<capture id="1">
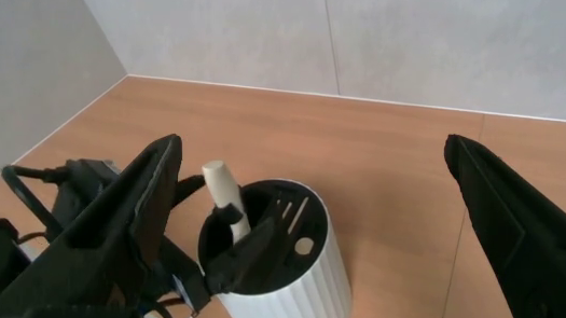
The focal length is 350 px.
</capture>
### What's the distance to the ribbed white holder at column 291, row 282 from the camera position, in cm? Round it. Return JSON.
{"answer_cm": 33}

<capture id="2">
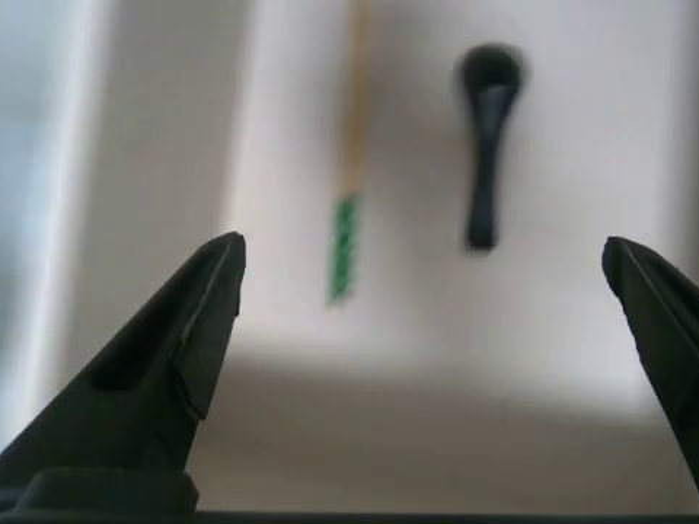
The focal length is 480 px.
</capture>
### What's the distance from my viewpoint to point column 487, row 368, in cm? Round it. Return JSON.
{"answer_cm": 31}

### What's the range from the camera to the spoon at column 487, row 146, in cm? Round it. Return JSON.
{"answer_cm": 31}

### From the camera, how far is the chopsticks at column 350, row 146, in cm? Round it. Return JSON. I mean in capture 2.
{"answer_cm": 34}

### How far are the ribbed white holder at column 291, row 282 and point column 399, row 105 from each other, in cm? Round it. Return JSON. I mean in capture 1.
{"answer_cm": 57}

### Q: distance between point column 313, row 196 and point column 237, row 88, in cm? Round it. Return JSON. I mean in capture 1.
{"answer_cm": 68}

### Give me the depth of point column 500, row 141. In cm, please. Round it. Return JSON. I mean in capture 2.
{"answer_cm": 31}

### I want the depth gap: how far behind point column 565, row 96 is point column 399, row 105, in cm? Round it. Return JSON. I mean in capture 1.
{"answer_cm": 17}

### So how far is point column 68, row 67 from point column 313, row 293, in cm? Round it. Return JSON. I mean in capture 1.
{"answer_cm": 105}

